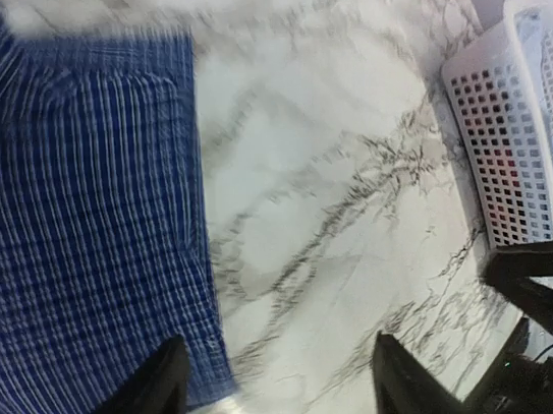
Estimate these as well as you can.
Gripper needs to go left or right to reach the basket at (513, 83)?

right

How far forward of the tool tip is the basket, along the tool axis (cm)? No need to be exact.

~17 cm

is the plaid cloth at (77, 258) left of the jaws
Reply YES or NO.

YES

How far ahead of the fingertips is the plaid cloth, measured along the gripper's pointing direction (cm)? No need to be exact.

~6 cm

need the TCP aimed at the basket, camera frame up or down?

up

